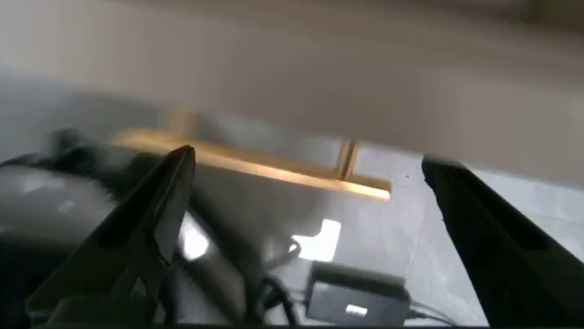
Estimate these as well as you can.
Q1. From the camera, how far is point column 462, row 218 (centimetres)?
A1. 9.8

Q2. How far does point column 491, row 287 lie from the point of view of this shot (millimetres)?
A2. 85

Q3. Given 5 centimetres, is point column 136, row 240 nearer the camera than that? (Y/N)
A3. N.

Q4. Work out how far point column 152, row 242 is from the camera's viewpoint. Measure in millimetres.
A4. 85

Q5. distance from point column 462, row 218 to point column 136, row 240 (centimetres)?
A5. 9.8

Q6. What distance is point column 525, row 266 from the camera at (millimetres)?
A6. 72

